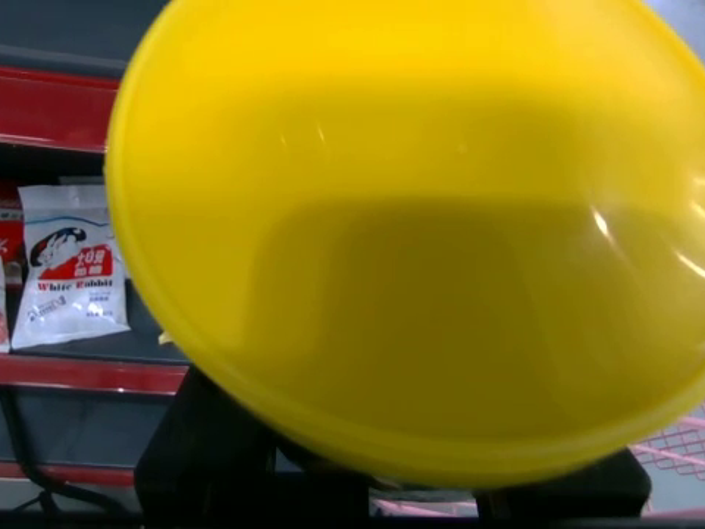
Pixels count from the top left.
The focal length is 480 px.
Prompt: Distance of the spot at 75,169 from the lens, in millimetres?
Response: I'd estimate 695 millimetres.

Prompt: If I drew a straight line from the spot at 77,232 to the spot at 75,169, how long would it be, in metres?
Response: I'd say 0.143 metres.

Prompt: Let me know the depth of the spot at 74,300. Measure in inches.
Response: Roughly 22.9 inches from the viewpoint.

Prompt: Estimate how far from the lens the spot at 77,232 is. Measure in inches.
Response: The camera is 24.0 inches from the spot at 77,232.

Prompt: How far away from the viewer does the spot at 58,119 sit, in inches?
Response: About 9.9 inches from the camera.

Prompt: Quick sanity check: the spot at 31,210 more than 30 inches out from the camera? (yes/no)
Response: No

